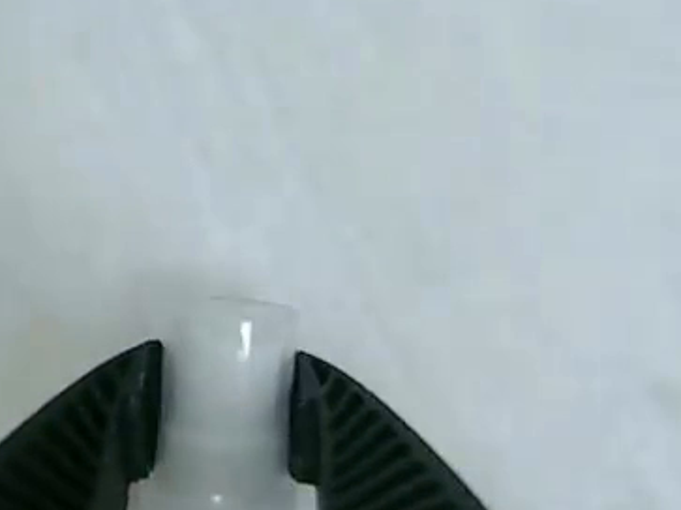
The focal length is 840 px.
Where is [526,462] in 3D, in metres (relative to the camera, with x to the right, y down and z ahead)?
(0.029, 0.033, 0.135)

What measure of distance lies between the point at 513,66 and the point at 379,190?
26mm

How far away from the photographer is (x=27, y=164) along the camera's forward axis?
0.444 ft

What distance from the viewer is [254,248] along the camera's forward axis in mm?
134

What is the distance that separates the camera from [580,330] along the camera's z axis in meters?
0.133

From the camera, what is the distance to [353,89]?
13.1cm

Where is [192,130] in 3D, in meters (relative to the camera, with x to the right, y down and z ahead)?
(-0.023, -0.020, 0.133)

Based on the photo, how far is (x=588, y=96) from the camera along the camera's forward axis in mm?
129

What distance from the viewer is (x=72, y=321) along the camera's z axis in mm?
138

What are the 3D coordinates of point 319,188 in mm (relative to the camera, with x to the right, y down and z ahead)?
(-3, -10, 133)

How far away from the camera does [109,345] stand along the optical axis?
0.138 metres

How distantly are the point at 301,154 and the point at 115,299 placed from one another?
3.9 cm

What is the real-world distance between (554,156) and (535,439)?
0.044m

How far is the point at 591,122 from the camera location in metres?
0.129

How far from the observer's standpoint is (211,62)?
5.19 inches

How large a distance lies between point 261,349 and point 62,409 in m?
0.033

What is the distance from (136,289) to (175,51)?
39mm

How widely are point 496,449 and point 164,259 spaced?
0.061 meters
